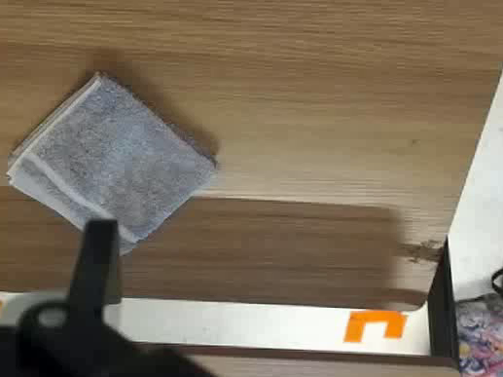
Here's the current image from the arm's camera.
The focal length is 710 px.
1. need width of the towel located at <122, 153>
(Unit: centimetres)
16.6 centimetres.
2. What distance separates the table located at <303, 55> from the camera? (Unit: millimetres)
693 millimetres.
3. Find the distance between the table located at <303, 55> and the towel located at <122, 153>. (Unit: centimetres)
20.5 centimetres.
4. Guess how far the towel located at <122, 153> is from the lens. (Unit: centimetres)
72.5 centimetres.
